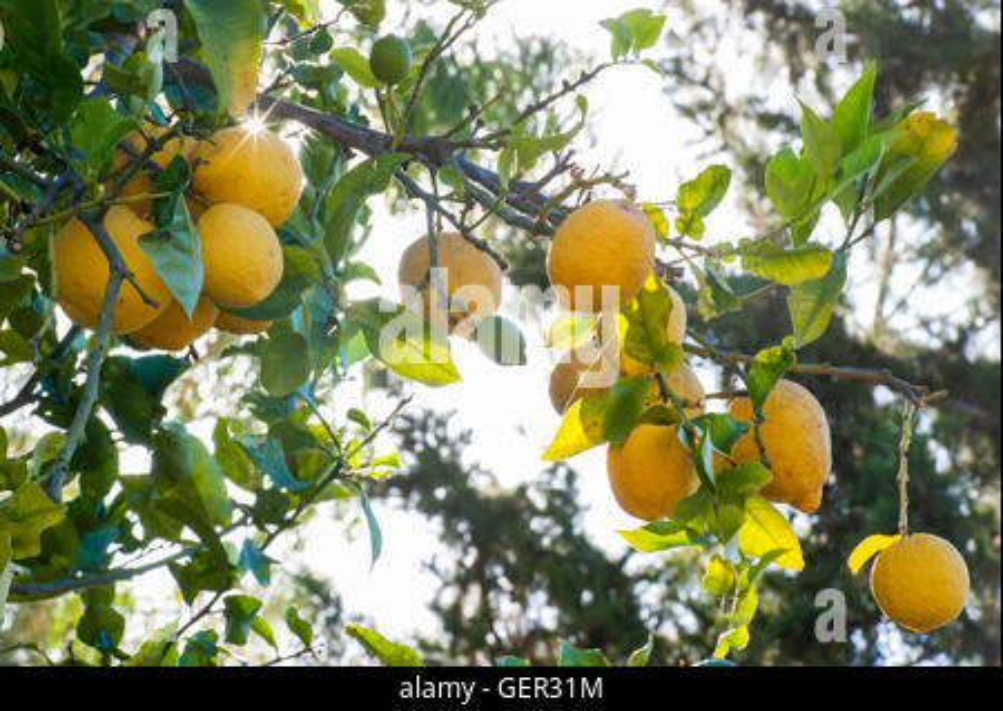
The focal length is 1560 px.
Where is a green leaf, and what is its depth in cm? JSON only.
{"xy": [177, 239], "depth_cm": 91.1}
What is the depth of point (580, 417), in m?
0.998
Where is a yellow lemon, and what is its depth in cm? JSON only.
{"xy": [790, 444], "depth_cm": 101.5}
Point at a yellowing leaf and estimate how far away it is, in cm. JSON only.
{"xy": [770, 533], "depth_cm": 98.3}
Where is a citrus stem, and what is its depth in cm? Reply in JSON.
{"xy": [906, 469], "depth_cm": 103.4}
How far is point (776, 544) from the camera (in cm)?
98.2
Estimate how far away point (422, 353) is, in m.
0.975
